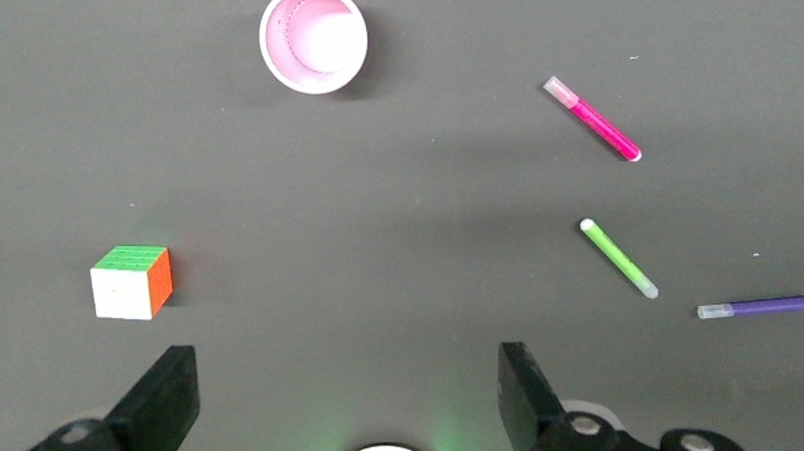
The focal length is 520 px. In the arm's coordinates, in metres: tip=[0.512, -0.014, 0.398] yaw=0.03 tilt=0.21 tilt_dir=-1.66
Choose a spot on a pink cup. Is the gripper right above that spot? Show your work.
Pink cup: at (312, 24)
Where the gripper would land: (380, 131)
Error right in the picture ≈ -0.065 m
Error up in the picture ≈ 0.112 m
Picture right, in the arm's axes = (cos(yaw), sin(yaw)) = (cos(0.03), sin(0.03)) = (1.000, 0.030)
Picture up, in the arm's axes = (-sin(yaw), cos(yaw)) = (-0.030, 1.000)
Move = error right * picture right + error up * picture up = -0.065 * (1.000, 0.030) + 0.112 * (-0.030, 1.000) = (-0.068, 0.110) m
New position = tip + move = (0.512, -0.014) + (-0.068, 0.110) = (0.444, 0.096) m
Distance to move = sqrt((-0.068)^2 + 0.110^2) = 0.129 m
Lined up (within 0.02 m)? 0.129 >= 0.02, so no
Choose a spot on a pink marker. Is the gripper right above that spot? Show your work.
Pink marker: at (554, 87)
Where the gripper would land: (380, 131)
Error right in the picture ≈ 0.180 m
Error up in the picture ≈ 0.045 m
Picture right, in the arm's axes = (cos(yaw), sin(yaw)) = (cos(0.03), sin(0.03)) = (1.000, 0.030)
Picture up, in the arm's axes = (-sin(yaw), cos(yaw)) = (-0.030, 1.000)
Move = error right * picture right + error up * picture up = 0.180 * (1.000, 0.030) + 0.045 * (-0.030, 1.000) = (0.179, 0.050) m
New position = tip + move = (0.512, -0.014) + (0.179, 0.050) = (0.691, 0.036) m
Distance to move = sqrt(0.179^2 + 0.050^2) = 0.186 m
Lined up (within 0.02 m)? 0.186 >= 0.02, so no
